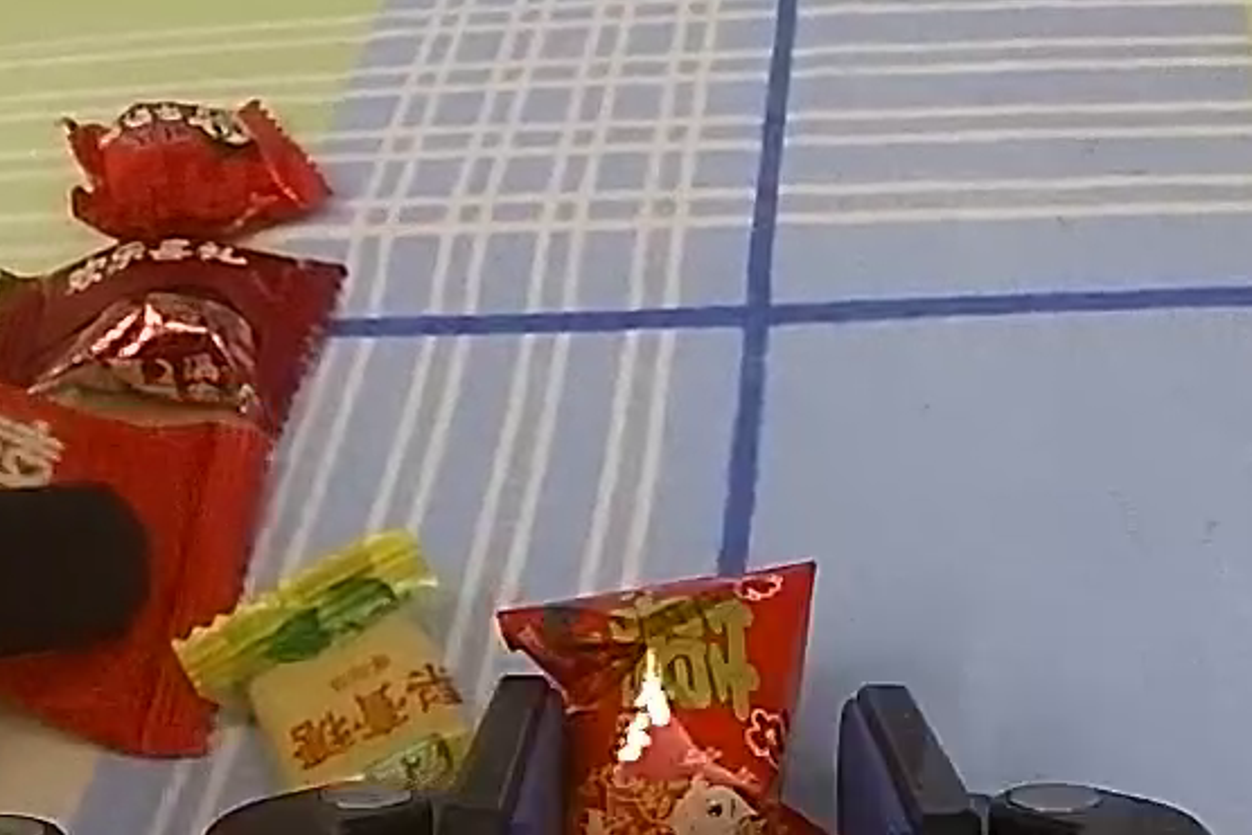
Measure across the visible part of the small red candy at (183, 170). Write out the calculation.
Actual span ≈ 3.7 cm
Edges: (82, 170), (319, 170)
Span in the image = 319 − 82 = 237 px
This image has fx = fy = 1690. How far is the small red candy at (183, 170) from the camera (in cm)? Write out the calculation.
Distance from the camera = focal length × actual span ÷ span in the image = 1690 × 3.7 ÷ 237 = 26.4 cm
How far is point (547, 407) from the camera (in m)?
0.223
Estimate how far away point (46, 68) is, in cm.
30.3
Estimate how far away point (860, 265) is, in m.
0.235
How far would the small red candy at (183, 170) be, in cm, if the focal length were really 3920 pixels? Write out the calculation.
Distance from the camera = focal length × actual span ÷ span in the image = 3920 × 3.7 ÷ 237 = 61.2 cm
